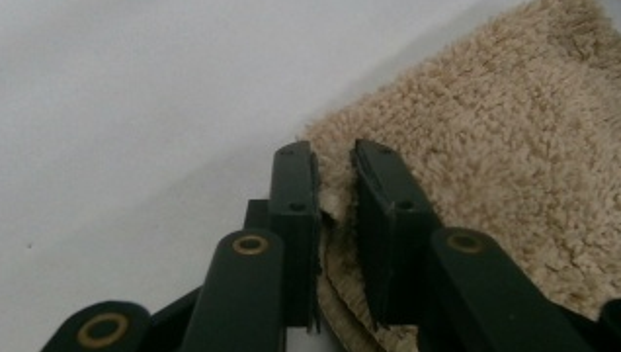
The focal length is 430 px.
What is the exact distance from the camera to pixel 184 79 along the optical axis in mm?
119

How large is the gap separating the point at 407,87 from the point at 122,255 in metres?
0.082

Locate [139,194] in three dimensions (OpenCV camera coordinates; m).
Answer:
(-0.043, 0.005, 0.105)

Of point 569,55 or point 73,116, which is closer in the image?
point 73,116

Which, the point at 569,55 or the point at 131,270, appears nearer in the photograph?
the point at 131,270

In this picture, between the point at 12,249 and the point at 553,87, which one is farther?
the point at 553,87

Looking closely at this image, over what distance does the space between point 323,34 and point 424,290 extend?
0.092 metres

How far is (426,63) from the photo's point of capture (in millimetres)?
117

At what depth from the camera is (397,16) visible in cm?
14.5

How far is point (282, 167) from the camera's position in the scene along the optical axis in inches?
3.40

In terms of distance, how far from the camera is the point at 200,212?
0.351ft

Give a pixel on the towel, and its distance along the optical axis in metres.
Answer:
(549,133), 0.114 metres

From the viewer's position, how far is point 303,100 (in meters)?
0.125

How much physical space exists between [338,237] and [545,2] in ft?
0.346

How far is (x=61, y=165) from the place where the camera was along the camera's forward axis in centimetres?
10.4

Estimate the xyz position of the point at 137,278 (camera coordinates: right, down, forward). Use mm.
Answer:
(-41, 24, 98)

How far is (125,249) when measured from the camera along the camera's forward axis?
0.100m
